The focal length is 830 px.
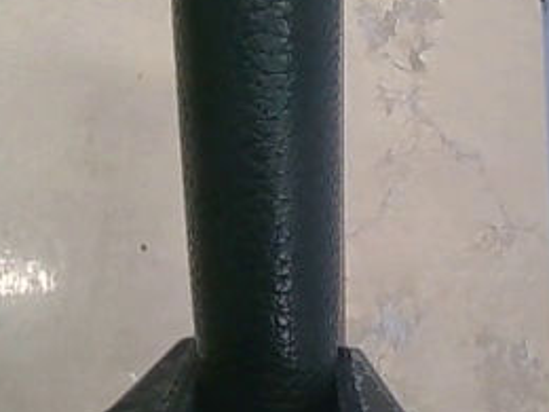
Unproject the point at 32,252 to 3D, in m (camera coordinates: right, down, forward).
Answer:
(-0.115, 0.022, 0.400)

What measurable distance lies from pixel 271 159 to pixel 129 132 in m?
0.336

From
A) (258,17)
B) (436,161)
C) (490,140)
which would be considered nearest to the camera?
(258,17)

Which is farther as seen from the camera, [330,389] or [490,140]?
[490,140]

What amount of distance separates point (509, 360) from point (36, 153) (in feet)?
1.383

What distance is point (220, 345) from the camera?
4.84 inches

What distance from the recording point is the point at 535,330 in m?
0.683

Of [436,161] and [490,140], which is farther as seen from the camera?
[490,140]

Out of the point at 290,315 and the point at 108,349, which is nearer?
the point at 290,315

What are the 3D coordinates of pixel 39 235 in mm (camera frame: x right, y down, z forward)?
(-113, 14, 402)

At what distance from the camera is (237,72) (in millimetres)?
114

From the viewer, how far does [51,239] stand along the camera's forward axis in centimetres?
40.6

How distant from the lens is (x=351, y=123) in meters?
0.556

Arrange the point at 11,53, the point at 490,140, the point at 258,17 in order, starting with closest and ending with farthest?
1. the point at 258,17
2. the point at 11,53
3. the point at 490,140

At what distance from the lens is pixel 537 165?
0.711m

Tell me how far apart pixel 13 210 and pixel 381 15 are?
31.0cm

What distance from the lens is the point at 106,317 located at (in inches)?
16.61

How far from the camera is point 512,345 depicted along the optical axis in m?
0.659

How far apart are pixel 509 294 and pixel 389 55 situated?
0.733 feet

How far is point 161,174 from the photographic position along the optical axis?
0.453m

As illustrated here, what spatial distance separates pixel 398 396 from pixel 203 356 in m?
0.459

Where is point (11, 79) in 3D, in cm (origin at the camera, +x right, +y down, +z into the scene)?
(-12.5, -6.0, 40.2)

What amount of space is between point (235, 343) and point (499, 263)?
56.6 centimetres
